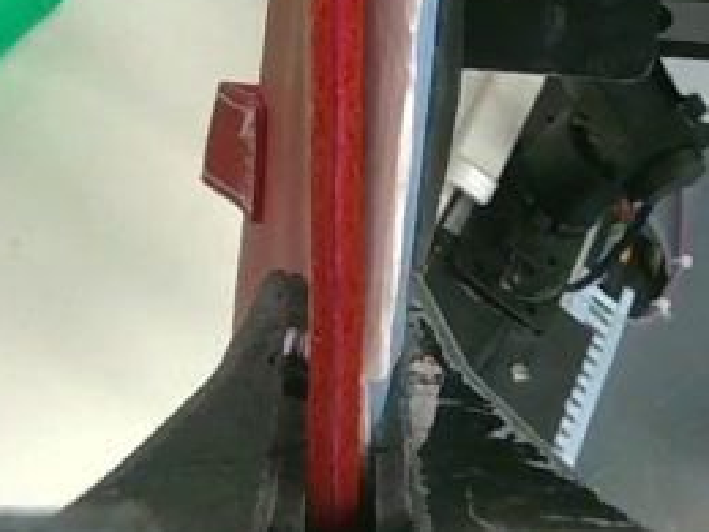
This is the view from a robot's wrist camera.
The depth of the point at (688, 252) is 789 mm.
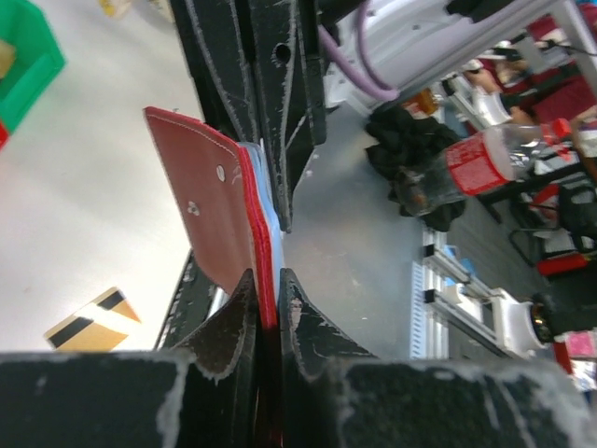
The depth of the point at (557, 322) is 950 mm.
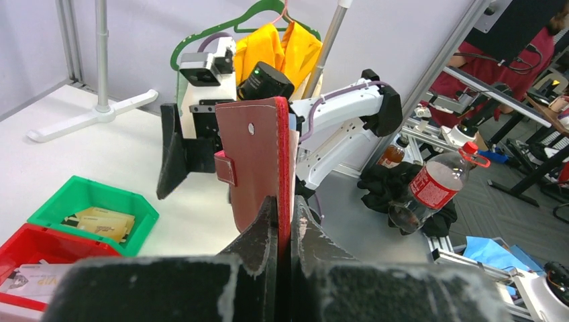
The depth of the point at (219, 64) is 348 mm.
